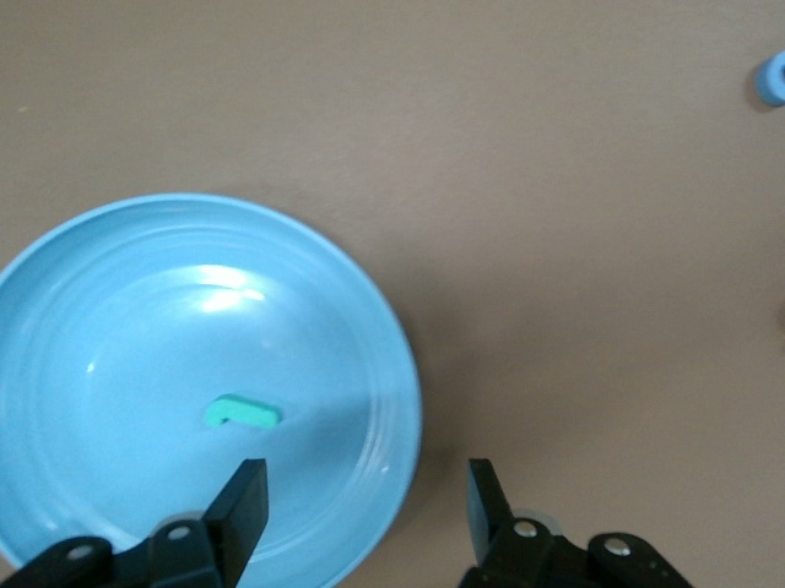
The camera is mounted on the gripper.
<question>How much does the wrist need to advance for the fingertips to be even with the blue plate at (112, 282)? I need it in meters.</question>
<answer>The blue plate at (112, 282) is 0.055 meters ahead.</answer>
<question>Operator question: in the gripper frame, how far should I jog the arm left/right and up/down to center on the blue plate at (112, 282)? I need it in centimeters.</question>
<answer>It's 11.8 centimeters left and 6.5 centimeters up in the gripper's frame.</answer>
